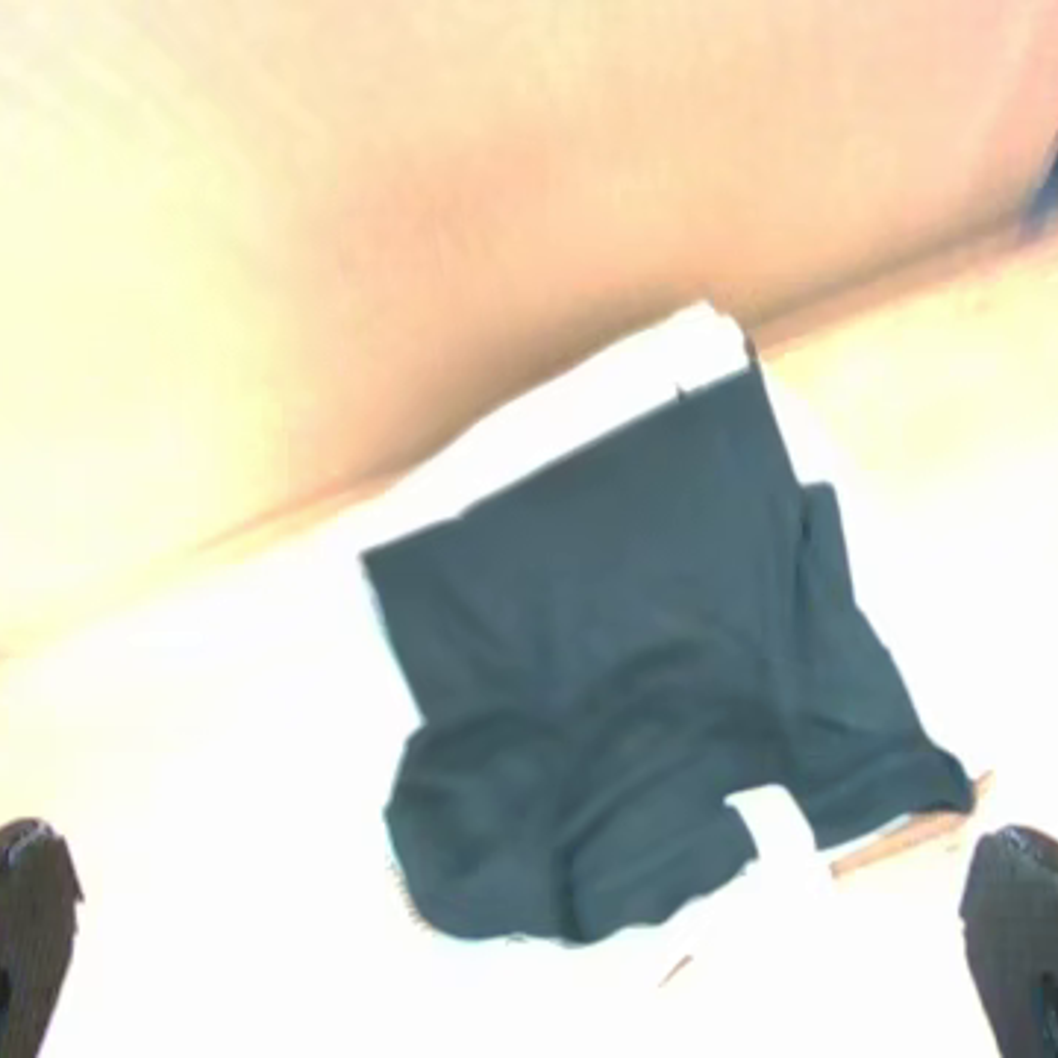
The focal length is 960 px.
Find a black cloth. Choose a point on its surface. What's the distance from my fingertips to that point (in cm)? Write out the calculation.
Where the fingertips would meet: pixel (515, 875), depth: about 9.5 cm
Black cloth: pixel (648, 662), depth: about 42.2 cm
Forward = object depth - fingertip depth = 42.2 - 9.5 = 32.7 cm
Right of the fingertips: about 5.8 cm
Down from the fingertips: about 2.6 cm
Total distance = sqrt(forward^2 + right^2 + down^2) = sqrt(32.7^2 + 5.8^2 + 2.6^2) = 33.3 cm
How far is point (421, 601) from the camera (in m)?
0.464
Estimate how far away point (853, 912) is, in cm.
45.0
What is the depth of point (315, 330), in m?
0.461
